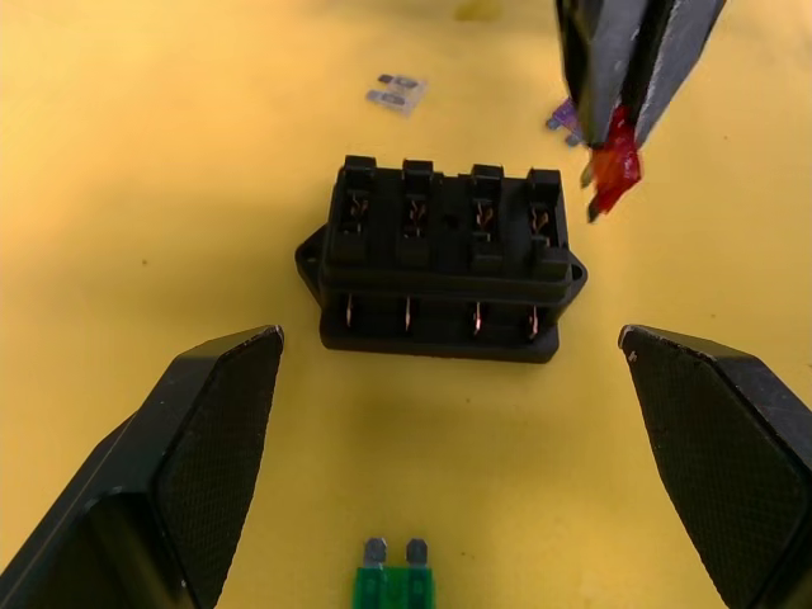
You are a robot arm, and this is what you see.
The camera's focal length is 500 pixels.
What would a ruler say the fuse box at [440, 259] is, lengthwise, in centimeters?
Maybe 8.4 cm.
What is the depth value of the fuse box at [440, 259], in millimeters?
Somewhere near 124 mm.
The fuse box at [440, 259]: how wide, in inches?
Probably around 2.0 in.
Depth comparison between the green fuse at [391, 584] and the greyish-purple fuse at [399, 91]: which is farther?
That would be the greyish-purple fuse.
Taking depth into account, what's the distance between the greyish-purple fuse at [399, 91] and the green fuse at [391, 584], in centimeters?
roughly 16.0 cm
